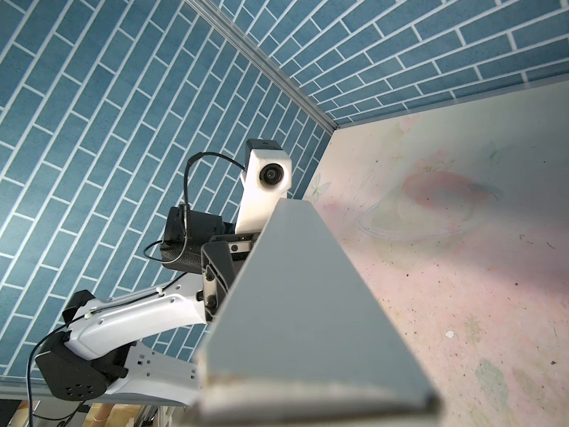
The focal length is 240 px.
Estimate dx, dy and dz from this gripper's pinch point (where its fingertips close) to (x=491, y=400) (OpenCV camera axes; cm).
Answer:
(24.5, 15.8, 17.2)

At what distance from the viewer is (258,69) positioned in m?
0.778

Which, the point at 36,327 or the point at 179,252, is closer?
the point at 179,252

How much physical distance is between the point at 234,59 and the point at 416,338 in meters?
0.804

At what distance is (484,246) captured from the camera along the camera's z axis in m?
0.340

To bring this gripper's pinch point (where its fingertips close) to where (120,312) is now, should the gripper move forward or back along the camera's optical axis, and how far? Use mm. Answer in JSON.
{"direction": "forward", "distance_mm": 233}

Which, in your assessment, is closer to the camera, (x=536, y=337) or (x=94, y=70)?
(x=536, y=337)

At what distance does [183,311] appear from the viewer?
32.7 cm

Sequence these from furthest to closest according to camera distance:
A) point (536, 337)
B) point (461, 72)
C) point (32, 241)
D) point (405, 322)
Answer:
point (32, 241), point (461, 72), point (405, 322), point (536, 337)

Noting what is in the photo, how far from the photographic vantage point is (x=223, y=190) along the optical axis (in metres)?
0.783

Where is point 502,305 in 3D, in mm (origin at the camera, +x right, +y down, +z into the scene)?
(290, 114, 294)

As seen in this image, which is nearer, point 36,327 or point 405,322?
point 405,322

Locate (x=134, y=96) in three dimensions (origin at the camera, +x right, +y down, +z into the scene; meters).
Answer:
(-0.378, -0.278, 0.657)

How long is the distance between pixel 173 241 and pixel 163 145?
0.515m

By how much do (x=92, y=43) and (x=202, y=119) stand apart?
10.48 inches

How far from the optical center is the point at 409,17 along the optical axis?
1.406 feet

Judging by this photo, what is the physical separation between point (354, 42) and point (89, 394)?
0.749 meters

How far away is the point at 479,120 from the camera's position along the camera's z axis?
0.431m

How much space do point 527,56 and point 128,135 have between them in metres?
0.852

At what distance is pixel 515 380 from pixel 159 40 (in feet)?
3.063

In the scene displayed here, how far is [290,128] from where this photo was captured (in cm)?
85.2

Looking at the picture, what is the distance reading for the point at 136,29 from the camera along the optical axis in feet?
2.104

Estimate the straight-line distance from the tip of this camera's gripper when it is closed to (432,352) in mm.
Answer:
353

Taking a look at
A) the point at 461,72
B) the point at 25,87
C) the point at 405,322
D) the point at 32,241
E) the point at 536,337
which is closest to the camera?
the point at 536,337

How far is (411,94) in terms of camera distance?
581 mm

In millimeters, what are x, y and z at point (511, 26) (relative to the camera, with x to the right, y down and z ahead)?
(350, -270, 357)

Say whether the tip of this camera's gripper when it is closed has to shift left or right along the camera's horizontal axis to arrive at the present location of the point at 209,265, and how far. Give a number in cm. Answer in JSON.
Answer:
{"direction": "left", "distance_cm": 6.8}
